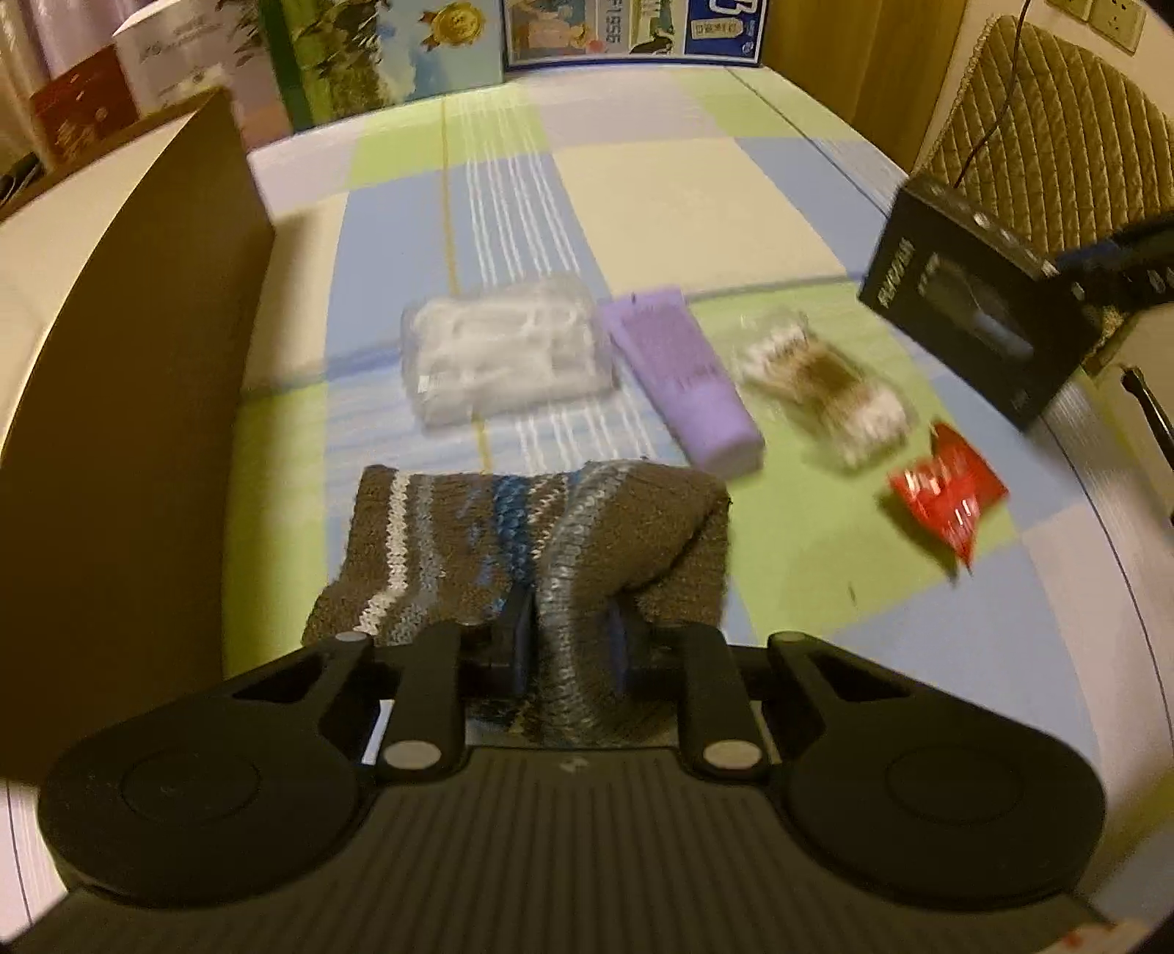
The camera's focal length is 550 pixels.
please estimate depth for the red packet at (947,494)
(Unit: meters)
0.176 m
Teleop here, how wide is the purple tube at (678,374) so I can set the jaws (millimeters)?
32 mm
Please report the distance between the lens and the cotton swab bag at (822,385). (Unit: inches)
8.1 in
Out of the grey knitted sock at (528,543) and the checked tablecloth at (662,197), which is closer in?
The grey knitted sock
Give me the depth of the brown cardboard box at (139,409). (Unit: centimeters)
14.4 cm
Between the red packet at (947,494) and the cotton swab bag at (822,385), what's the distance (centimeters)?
6.9 cm
